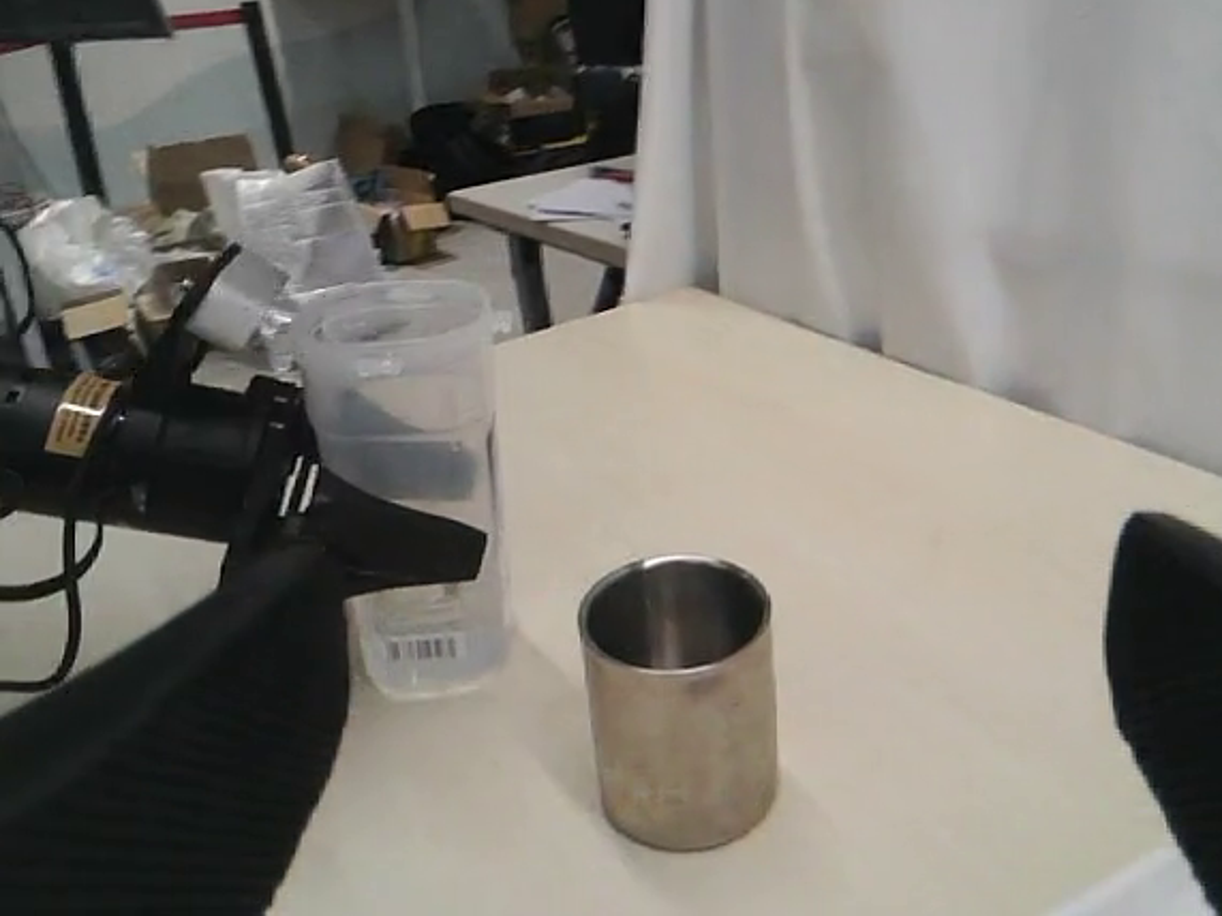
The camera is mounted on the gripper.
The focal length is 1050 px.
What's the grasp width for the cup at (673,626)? Approximately 66mm.
